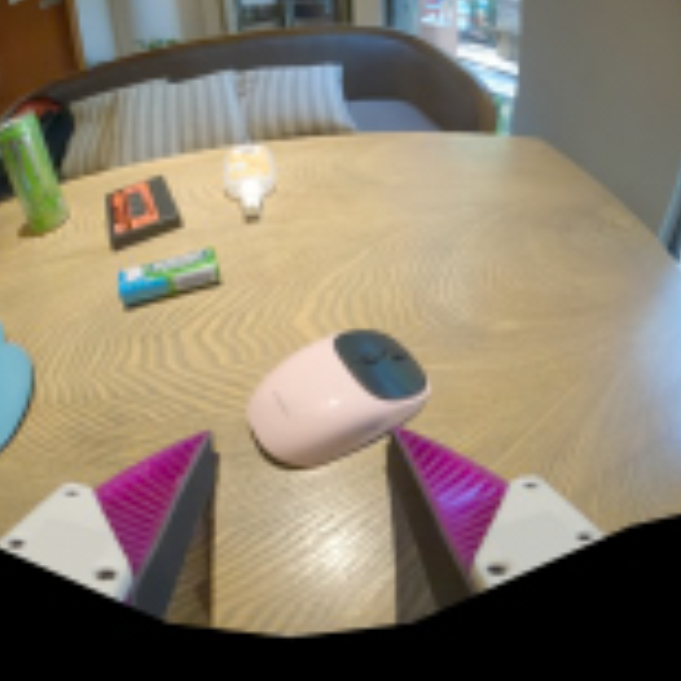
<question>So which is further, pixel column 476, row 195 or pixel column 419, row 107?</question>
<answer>pixel column 419, row 107</answer>
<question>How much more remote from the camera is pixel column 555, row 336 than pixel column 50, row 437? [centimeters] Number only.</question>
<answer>6.8</answer>
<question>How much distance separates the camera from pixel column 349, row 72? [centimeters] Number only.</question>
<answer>113.8</answer>
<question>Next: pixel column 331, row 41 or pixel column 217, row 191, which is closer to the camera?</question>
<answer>pixel column 217, row 191</answer>
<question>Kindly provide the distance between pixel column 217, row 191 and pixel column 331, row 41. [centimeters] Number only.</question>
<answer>113.3</answer>
